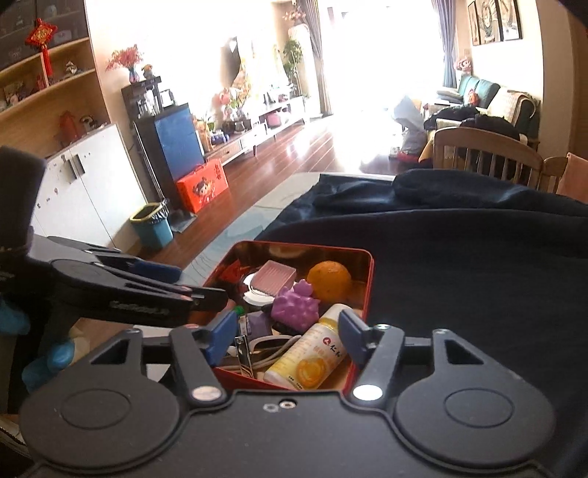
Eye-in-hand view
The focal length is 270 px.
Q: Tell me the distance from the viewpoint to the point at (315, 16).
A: 3.37 meters
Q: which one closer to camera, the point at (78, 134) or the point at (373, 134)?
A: The point at (78, 134)
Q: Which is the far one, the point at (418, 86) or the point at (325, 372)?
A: The point at (418, 86)
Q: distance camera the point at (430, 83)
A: 3.48 meters
